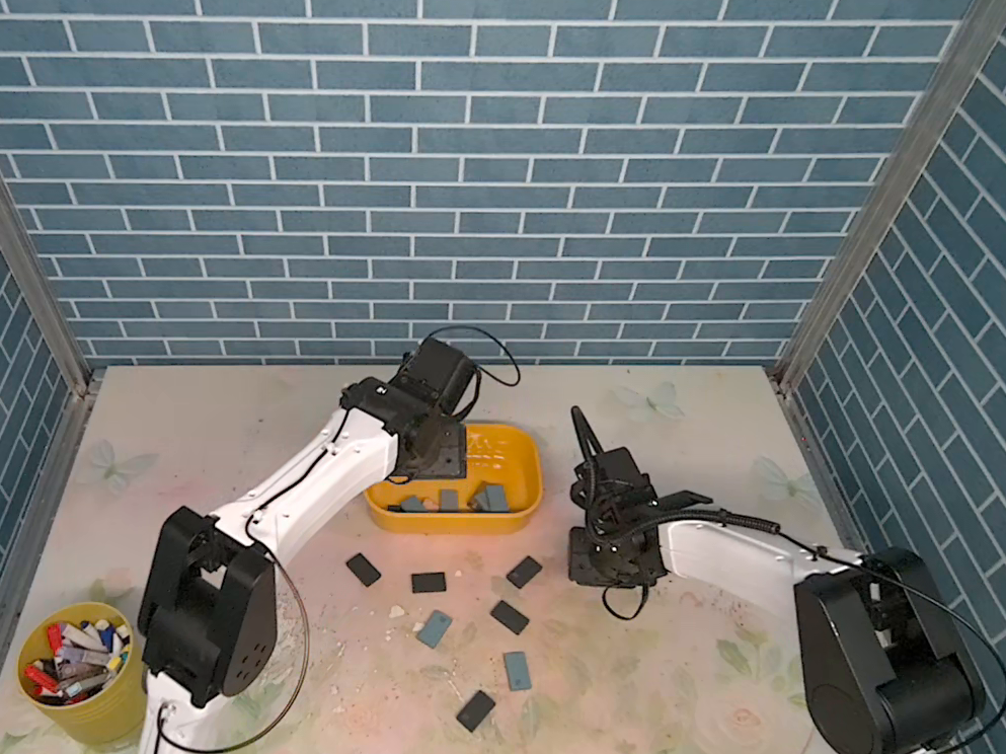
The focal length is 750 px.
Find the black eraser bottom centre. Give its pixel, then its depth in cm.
(470, 715), 87.4 cm
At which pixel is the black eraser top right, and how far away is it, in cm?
(528, 569), 100.0 cm
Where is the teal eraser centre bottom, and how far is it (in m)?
(519, 678), 0.901 m
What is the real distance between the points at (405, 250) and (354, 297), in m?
0.118
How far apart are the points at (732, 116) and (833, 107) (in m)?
0.124
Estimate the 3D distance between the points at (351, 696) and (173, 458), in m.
0.463
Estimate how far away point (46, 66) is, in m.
0.884
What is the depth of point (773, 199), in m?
1.023
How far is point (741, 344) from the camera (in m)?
1.236
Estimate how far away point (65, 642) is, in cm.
81.1
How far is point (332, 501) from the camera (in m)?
0.618
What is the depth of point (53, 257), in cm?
110.1
